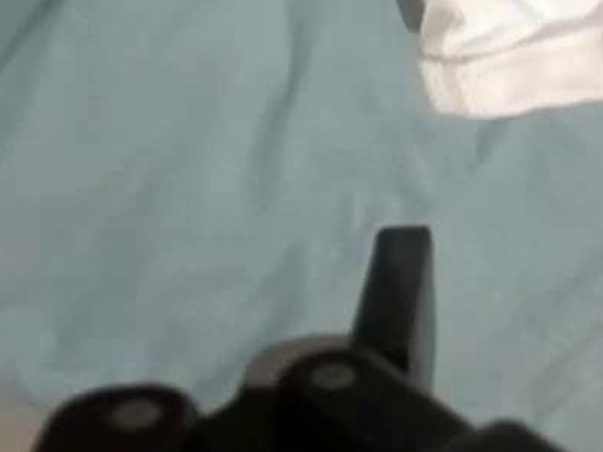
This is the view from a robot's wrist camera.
Prompt: How far does the camera sit from the point at x=570, y=31 in millimetres? Use a full sentence.
Response: From the lens, the point at x=570, y=31 is about 450 mm away.

Prompt: In this picture, how far from the camera is the point at x=2, y=340 in millimetres? Use a full sentence.
Response: The distance from the camera to the point at x=2, y=340 is 804 mm.

Prompt: Could you work out the distance between the point at x=392, y=53 and the point at x=2, y=340 in millimetres? Use a full sentence.
Response: Between the point at x=392, y=53 and the point at x=2, y=340, the distance is 387 mm.

Prompt: What depth does the camera see the point at x=392, y=53 at in millimetres? Use a full sentence.
Response: The scene depth at the point at x=392, y=53 is 542 mm.

Prompt: At what distance from the camera does the point at x=167, y=2 appear in millimetres? Use a full sentence.
Response: The camera's distance to the point at x=167, y=2 comes out to 540 mm.

Prompt: Judging from the image, how far is the point at x=313, y=194 from the point at x=570, y=31 in millimetres? Use a full sentence.
Response: The point at x=313, y=194 and the point at x=570, y=31 are 222 mm apart.

Prompt: From the camera, how far is the point at x=313, y=194 in millimetres? Use a full sentence.
Response: The distance from the camera to the point at x=313, y=194 is 636 mm.

Prompt: Tell me how far it is between the point at x=403, y=40 and the point at x=388, y=176. (Unit: millimetres) Use a full sentence.
Response: The real-world distance between the point at x=403, y=40 and the point at x=388, y=176 is approximately 101 mm.

